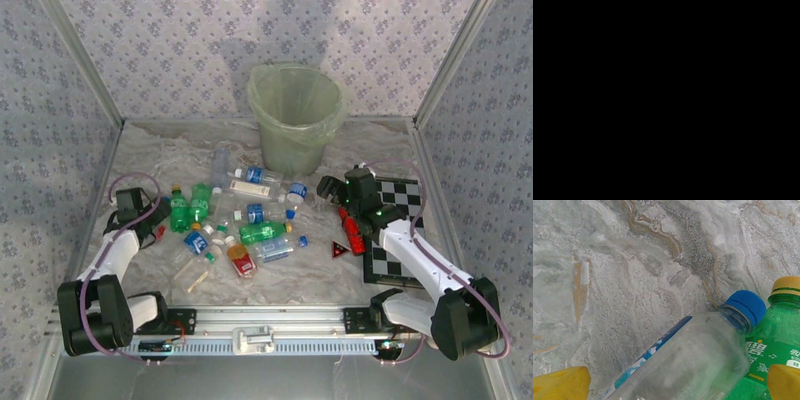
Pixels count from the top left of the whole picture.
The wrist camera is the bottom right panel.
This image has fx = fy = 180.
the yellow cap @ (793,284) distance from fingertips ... 125 millimeters
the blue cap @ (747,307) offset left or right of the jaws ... 52 millimeters to the right
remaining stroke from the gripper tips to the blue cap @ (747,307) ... 51 millimeters
